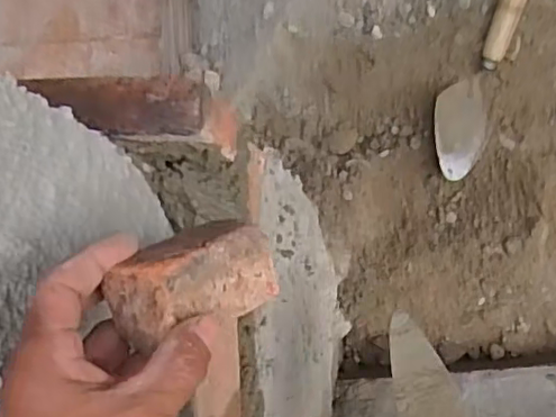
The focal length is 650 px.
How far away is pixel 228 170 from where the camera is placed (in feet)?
1.817

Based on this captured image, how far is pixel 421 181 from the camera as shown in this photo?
102.1 centimetres

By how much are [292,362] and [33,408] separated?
451mm

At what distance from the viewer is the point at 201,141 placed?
49.3 cm

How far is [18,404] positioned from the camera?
0.273m

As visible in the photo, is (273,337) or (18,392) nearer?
(18,392)

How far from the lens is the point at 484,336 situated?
1002 millimetres

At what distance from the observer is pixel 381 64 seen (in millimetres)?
987

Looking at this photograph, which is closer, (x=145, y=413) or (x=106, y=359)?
(x=145, y=413)

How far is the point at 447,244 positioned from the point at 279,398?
447 mm

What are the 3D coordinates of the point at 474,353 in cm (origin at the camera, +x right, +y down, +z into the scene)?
(32.4, 23.7, 101.7)

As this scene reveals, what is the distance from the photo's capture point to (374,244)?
1002 millimetres

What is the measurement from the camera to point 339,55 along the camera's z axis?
102.0cm

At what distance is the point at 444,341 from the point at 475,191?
0.253 meters

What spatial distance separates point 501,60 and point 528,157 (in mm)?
141

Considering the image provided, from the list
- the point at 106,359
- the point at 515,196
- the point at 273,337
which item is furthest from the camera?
the point at 515,196

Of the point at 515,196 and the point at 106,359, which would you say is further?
the point at 515,196

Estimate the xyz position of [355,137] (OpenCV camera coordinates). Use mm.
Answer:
(127, -110, 1051)

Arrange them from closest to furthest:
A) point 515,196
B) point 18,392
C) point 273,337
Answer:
point 18,392
point 273,337
point 515,196

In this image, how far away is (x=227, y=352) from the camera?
1.650 ft

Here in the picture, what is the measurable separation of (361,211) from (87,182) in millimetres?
609

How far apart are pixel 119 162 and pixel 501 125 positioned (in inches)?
25.29

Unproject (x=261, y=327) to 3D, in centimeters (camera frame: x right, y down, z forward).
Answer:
(-1.4, 10.7, 58.0)
